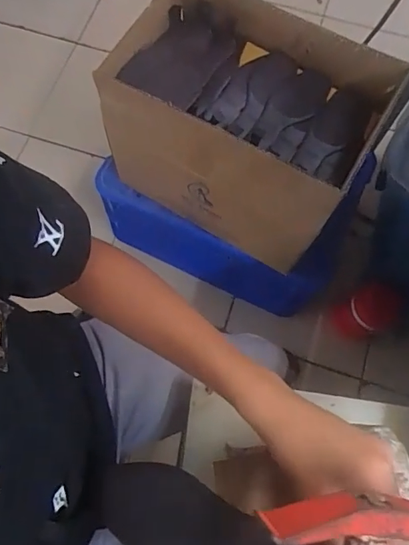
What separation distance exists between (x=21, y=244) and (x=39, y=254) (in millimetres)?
19

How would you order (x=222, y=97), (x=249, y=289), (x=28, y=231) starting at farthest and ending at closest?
(x=249, y=289)
(x=222, y=97)
(x=28, y=231)

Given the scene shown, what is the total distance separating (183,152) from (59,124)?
1.10 meters

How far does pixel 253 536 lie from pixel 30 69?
5.651 ft

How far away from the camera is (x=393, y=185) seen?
104.1 cm

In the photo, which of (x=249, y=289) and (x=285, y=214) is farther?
(x=249, y=289)

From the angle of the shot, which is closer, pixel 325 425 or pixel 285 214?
pixel 325 425

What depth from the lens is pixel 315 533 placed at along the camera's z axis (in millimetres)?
260

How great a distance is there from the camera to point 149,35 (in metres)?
0.83

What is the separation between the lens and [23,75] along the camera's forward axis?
5.427 ft

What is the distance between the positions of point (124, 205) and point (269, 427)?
32.36 inches

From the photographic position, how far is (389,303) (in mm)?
1120

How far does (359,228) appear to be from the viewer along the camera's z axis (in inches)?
43.83

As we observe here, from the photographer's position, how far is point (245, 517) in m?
0.40

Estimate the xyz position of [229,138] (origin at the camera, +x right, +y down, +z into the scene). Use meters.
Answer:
(0.037, -0.206, 0.692)

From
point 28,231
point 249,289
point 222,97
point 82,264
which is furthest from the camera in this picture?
point 249,289

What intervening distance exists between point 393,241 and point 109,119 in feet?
2.25

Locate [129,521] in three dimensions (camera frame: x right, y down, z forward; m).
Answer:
(-0.069, 0.226, 0.427)

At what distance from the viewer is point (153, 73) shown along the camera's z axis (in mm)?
753

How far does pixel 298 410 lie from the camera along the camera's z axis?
0.37 metres

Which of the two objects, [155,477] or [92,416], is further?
[92,416]

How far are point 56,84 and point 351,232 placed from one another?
1.20 m

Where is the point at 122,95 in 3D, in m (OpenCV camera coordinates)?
(-0.135, -0.292, 0.733)
